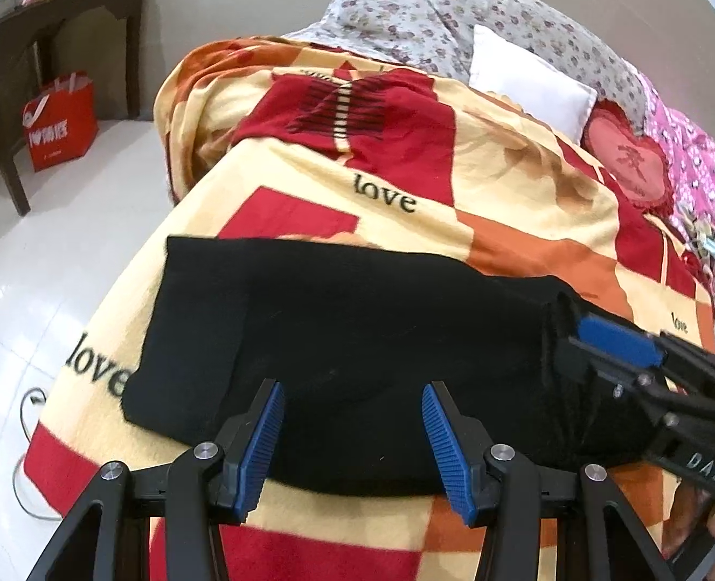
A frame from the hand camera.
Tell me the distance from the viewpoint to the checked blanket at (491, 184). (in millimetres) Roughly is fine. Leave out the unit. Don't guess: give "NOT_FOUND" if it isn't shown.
337
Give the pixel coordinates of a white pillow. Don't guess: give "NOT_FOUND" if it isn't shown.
(530, 83)
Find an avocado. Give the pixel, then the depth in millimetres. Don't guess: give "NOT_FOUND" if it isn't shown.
NOT_FOUND
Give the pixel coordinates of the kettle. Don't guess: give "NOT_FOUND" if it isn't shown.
NOT_FOUND
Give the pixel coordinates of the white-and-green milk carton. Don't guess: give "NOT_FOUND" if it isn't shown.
NOT_FOUND
